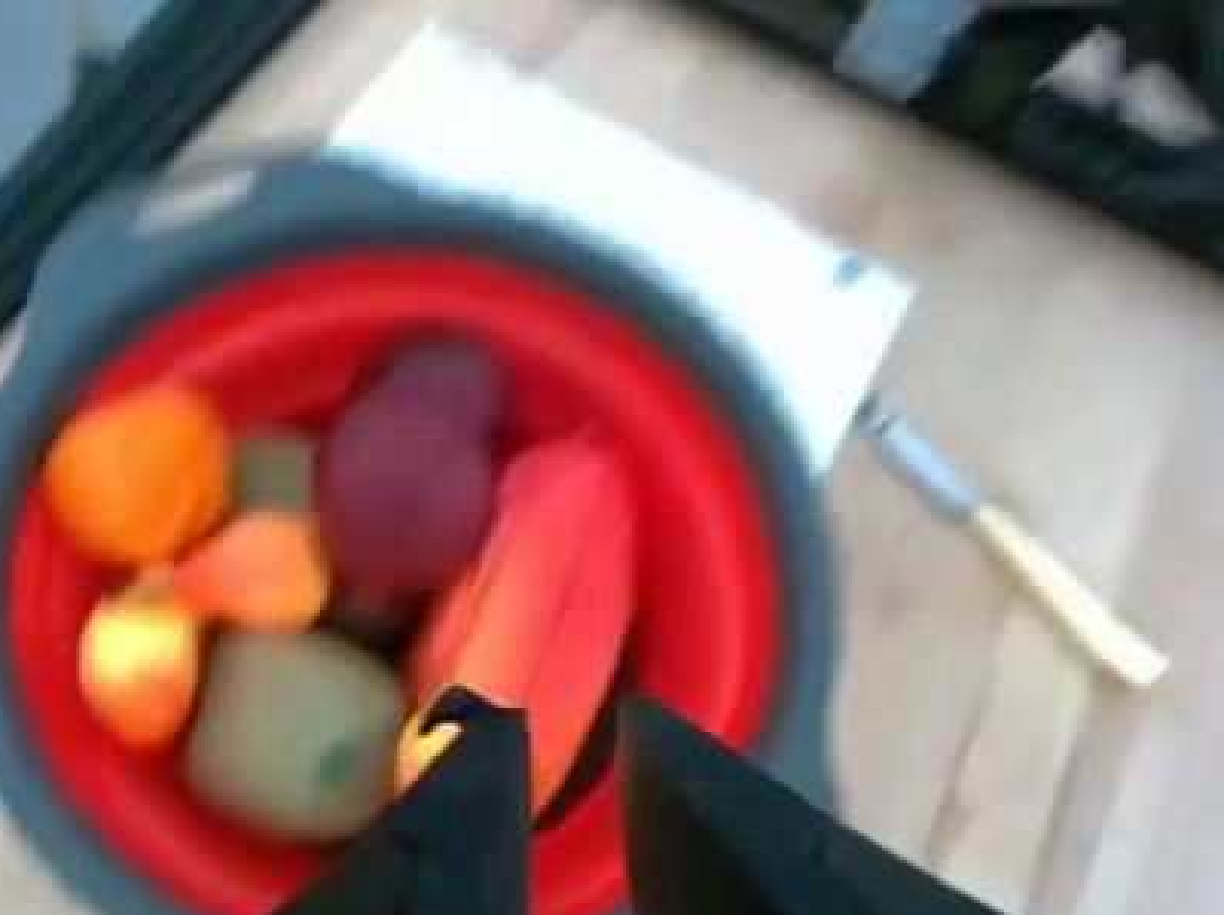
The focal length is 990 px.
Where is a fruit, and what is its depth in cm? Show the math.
Position in the image: (138, 459)
Edge pixels: (51, 509), (227, 450)
Size in pixels = √((227 - 51)² + (509 - 450)²) = 186 px
True size ≈ 4.4 cm
Distance from the camera = focal length × true size / size in pixels = 990 × 4.4 / 186 = 23.4 cm
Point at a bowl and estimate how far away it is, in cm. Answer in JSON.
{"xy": [273, 318], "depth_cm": 26.7}
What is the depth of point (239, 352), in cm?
26.4
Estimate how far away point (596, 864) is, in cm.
23.2
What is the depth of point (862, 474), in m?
0.51
